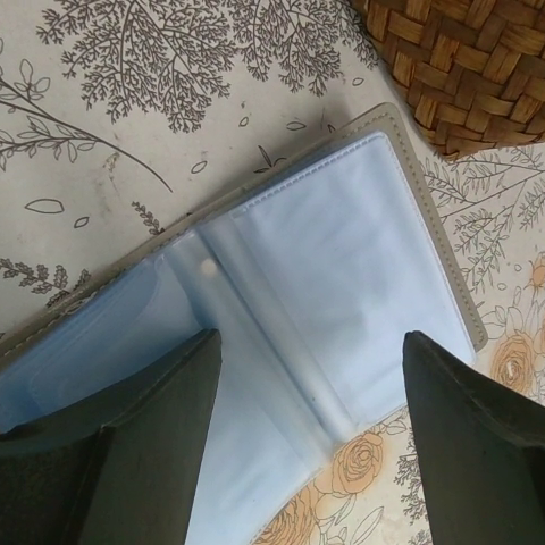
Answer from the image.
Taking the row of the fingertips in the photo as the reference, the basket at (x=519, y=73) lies above it.
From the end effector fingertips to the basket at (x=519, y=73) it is 0.104 m.
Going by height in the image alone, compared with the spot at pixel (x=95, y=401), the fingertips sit higher.
